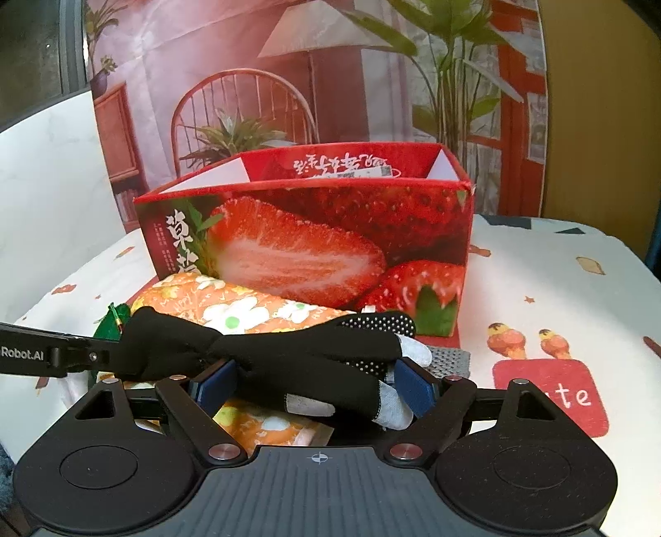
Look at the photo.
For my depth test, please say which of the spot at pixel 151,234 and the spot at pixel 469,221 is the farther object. The spot at pixel 151,234
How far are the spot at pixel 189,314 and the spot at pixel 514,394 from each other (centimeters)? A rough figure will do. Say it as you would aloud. Twenty-two centimetres
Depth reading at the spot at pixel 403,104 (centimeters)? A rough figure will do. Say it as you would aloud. Fifty-two centimetres
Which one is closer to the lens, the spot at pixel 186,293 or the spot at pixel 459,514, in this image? The spot at pixel 459,514
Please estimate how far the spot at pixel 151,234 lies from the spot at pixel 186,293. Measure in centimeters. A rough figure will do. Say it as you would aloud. Nine centimetres
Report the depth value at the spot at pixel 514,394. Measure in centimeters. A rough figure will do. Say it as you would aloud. Seven centimetres
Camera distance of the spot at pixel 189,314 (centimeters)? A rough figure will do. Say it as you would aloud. Twenty-two centimetres
